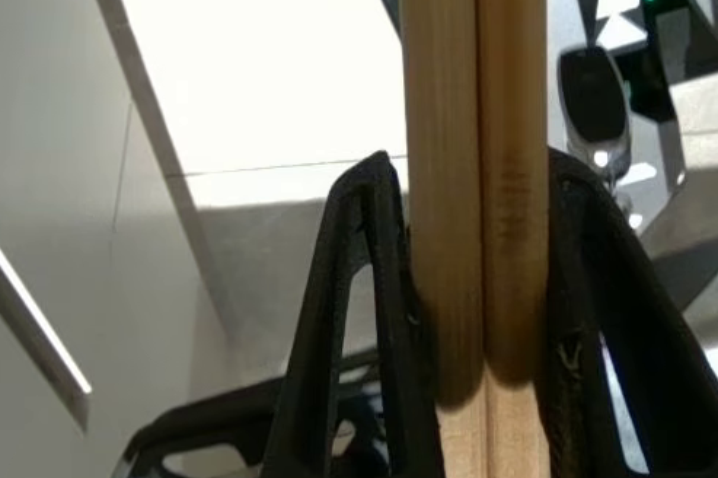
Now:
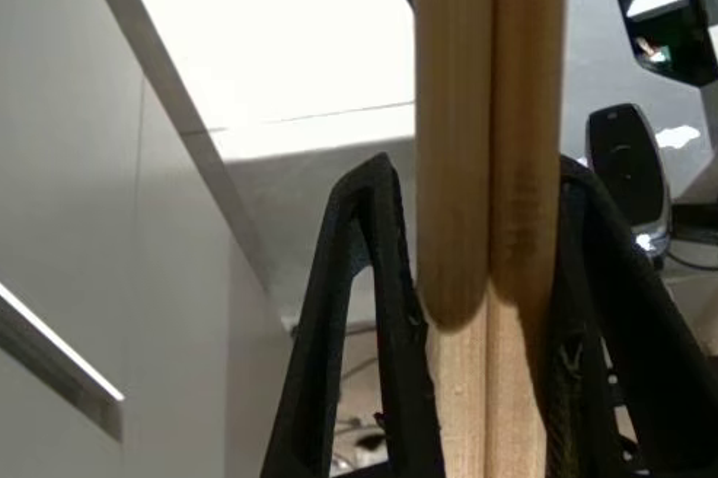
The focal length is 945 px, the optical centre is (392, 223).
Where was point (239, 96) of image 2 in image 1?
[220, 140]
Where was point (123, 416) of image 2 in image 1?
[89, 409]
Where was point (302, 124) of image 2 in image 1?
[276, 175]
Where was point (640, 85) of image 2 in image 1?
hidden
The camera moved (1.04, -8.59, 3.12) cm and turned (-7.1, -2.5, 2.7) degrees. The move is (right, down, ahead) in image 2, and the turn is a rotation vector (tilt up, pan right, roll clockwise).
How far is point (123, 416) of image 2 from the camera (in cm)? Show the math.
In image 1: (89, 409)
Lens distortion: small
With the camera's turn undone = (89, 409) rotated by (7.1, 2.5, -2.7) degrees = (145, 301)
Shift in y = 301 − 416 = -115 px
Pixels from centre = 301 − 223 = 78 px
Depth = (focal length × move down − pixels from centre × move ahead) ÷ shift = (945 × (-8.59) − 78 × 3.12) ÷ (-115) = (-8117.55 − 243.36) ÷ (-115) = -8360.91 ÷ (-115) = 72.7 cm
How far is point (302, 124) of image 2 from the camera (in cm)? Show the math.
In image 1: (276, 175)
Lens distortion: small
With the camera's turn undone = (276, 175) rotated by (7.1, 2.5, -2.7) degrees = (311, 61)
Shift in y = 61 − 124 = -63 px
Pixels from centre = 61 − 223 = -162 px
Depth = (focal length × move down − pixels from centre × move ahead) ÷ shift = (945 × (-8.59) − (-162) × 3.12) ÷ (-63) = (-8117.55 − (-505.44)) ÷ (-63) = -7612.11 ÷ (-63) = 120.8 cm
